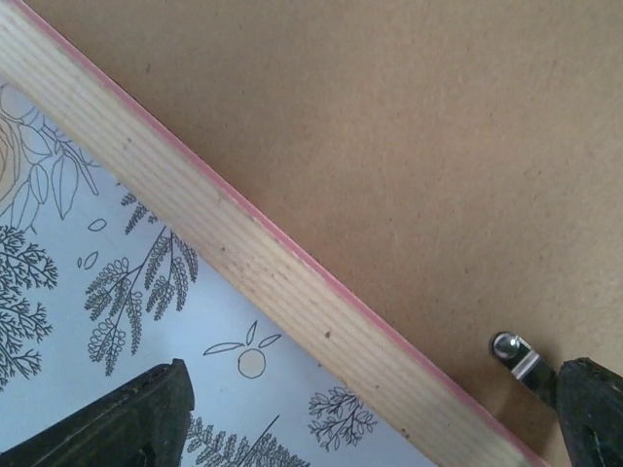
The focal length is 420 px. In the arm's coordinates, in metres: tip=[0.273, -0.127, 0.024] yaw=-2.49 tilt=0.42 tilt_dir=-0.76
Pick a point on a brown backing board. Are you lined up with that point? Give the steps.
Brown backing board: at (503, 153)
Where the gripper would land: (372, 381)
Offset right in the picture ≈ 0.033 m
Offset up in the picture ≈ 0.053 m
Picture right, in the arm's axes = (cos(yaw), sin(yaw)) = (cos(-2.49), sin(-2.49)) = (-0.795, -0.606)
Picture up, in the arm's axes = (-sin(yaw), cos(yaw)) = (0.606, -0.795)
Move = offset right × picture right + offset up × picture up = 0.033 × (-0.795, -0.606) + 0.053 × (0.606, -0.795) = (0.006, -0.062) m
Target = tip + move = (0.273, -0.127) + (0.006, -0.062) = (0.279, -0.189) m
Length of the move = √(0.006² + (-0.062)²) = 0.062 m
Lined up (within 0.02 m)? 0.062 ≥ 0.02, so no
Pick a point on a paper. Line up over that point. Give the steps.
Paper: at (88, 301)
Where the gripper would land: (372, 381)
Offset right in the picture ≈ -0.082 m
Offset up in the picture ≈ 0.015 m
Picture right, in the arm's axes = (cos(yaw), sin(yaw)) = (cos(-2.49), sin(-2.49)) = (-0.795, -0.606)
Picture up, in the arm's axes = (-sin(yaw), cos(yaw)) = (0.606, -0.795)
Move = offset right × picture right + offset up × picture up = -0.082 × (-0.795, -0.606) + 0.015 × (0.606, -0.795) = (0.074, 0.038) m
Target = tip + move = (0.273, -0.127) + (0.074, 0.038) = (0.347, -0.089) m
Length of the move = √(0.074² + 0.038²) = 0.083 m
Lined up already (within 0.02 m)? 0.083 ≥ 0.02, so no
